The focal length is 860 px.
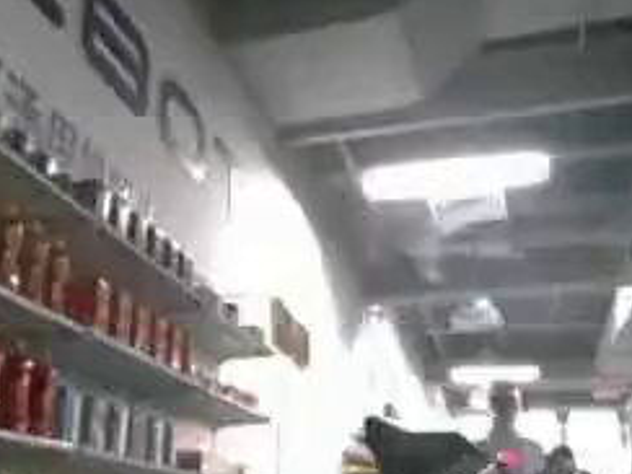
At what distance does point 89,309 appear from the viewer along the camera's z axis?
8.326 ft

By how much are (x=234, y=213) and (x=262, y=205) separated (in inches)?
23.35

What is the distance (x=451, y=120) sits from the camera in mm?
5818

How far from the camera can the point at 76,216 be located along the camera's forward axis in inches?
90.95

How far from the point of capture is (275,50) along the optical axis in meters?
4.894

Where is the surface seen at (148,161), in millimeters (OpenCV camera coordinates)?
(-746, -333, 3759)

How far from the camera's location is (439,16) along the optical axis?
4.891 meters

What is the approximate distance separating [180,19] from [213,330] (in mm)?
1732

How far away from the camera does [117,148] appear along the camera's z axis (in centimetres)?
347.9

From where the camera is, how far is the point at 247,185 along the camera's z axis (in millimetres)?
5067

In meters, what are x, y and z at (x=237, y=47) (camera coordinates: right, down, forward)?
(-0.460, -1.071, 4.884)

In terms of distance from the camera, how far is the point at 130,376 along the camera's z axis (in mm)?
2784

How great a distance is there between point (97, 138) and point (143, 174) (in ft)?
1.359

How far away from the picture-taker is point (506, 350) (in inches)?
319.06

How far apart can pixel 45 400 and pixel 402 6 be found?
3098 mm

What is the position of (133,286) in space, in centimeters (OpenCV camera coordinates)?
(-62.8, 16.9, 288.9)
